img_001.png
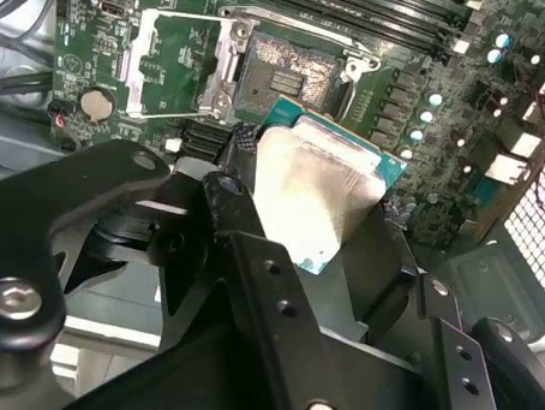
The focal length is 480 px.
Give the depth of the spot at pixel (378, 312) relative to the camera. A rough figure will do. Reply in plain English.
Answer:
The spot at pixel (378, 312) lies at roughly 12 cm from the camera.
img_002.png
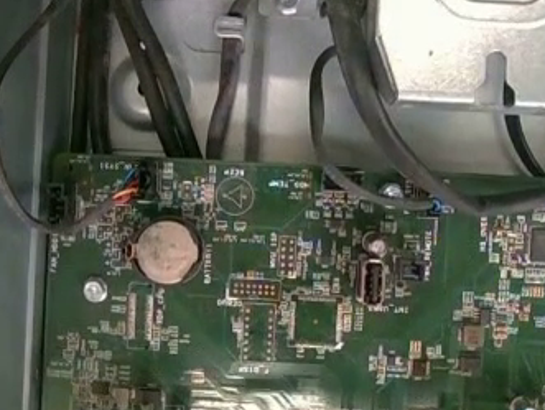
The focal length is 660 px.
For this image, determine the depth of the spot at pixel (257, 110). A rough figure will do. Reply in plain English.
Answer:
The spot at pixel (257, 110) is at a depth of 23 cm.
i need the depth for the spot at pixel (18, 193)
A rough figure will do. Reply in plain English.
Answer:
The distance from the camera to the spot at pixel (18, 193) comes out to 20 cm.
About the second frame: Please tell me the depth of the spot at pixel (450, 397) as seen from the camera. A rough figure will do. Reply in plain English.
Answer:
The range from the camera to the spot at pixel (450, 397) is 21 cm.
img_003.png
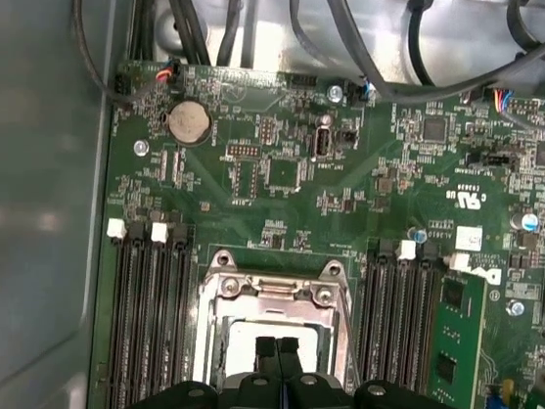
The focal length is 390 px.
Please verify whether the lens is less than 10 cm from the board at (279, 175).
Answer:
no
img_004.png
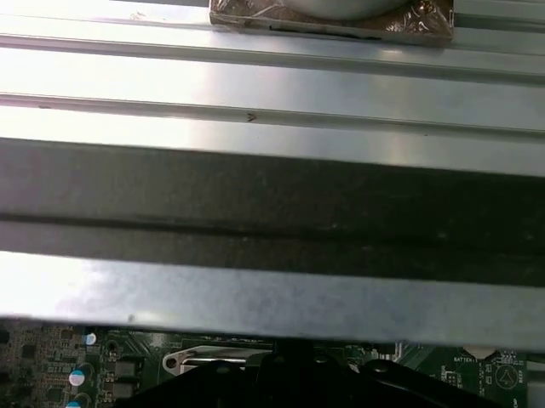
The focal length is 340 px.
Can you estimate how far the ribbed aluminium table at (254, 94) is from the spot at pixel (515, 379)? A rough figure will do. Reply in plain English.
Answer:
The straight-line distance between the spot at pixel (515, 379) and the ribbed aluminium table at (254, 94) is 22 cm.
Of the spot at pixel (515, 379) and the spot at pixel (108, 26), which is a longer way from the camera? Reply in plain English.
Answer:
Between the spot at pixel (515, 379) and the spot at pixel (108, 26), the greater distance from the camera belongs to the spot at pixel (108, 26).
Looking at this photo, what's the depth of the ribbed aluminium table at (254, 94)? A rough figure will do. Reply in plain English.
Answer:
The depth of the ribbed aluminium table at (254, 94) is 22 cm.
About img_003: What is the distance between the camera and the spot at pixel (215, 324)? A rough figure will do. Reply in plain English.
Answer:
In camera coordinates, the spot at pixel (215, 324) has a depth of 19 cm.
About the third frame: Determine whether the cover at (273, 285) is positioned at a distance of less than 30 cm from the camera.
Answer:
yes
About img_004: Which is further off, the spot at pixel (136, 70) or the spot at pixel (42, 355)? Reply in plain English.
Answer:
Of the spot at pixel (136, 70) and the spot at pixel (42, 355), the one farther from the camera is the spot at pixel (136, 70).
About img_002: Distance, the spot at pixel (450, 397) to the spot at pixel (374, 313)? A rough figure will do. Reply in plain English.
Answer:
Between the spot at pixel (450, 397) and the spot at pixel (374, 313), the distance is 4 cm.
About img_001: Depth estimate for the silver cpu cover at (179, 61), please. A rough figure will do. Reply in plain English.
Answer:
The estimated depth of the silver cpu cover at (179, 61) from the camera is 30 cm.
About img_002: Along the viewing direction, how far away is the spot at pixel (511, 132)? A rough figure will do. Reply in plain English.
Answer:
The camera sees the spot at pixel (511, 132) at a depth of 21 cm.
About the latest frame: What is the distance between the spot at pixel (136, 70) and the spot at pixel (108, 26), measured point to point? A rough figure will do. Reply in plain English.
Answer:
Measured point to point, the spot at pixel (136, 70) and the spot at pixel (108, 26) are 4 cm apart.
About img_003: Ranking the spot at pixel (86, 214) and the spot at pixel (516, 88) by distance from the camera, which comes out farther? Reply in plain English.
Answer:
Comparing the spot at pixel (516, 88) and the spot at pixel (86, 214), the more distant object is the spot at pixel (516, 88).
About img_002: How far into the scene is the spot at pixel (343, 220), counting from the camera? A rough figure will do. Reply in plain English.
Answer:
The spot at pixel (343, 220) is at a depth of 21 cm.
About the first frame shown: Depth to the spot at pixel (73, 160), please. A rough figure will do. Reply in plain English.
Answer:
The spot at pixel (73, 160) appears at a camera distance of 9 cm.
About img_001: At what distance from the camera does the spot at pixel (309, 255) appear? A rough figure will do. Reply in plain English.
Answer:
The photo places the spot at pixel (309, 255) at a depth of 16 cm.
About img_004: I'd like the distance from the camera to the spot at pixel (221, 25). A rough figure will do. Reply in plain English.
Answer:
From where the picture was taken, the spot at pixel (221, 25) is about 22 cm away.
